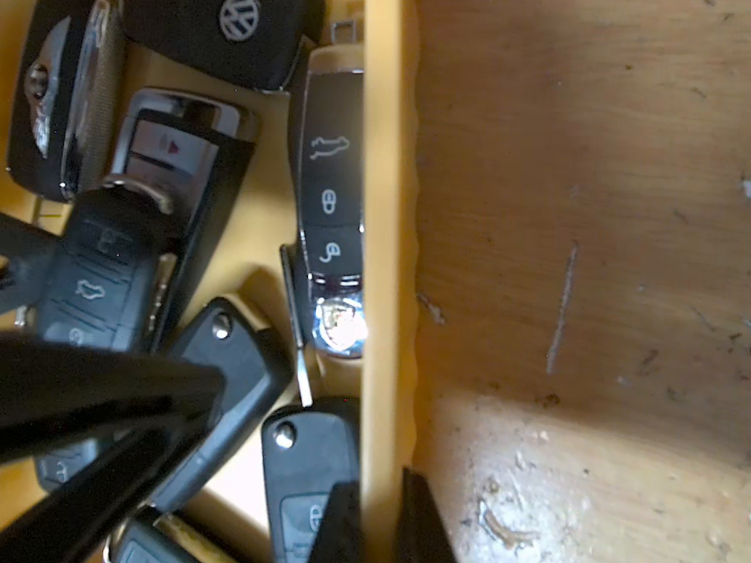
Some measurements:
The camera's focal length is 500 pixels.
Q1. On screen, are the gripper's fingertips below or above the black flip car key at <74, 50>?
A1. below

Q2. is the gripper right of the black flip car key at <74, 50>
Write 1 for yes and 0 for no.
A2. 1

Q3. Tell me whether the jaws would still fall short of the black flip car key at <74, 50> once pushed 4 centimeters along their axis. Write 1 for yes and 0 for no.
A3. 1

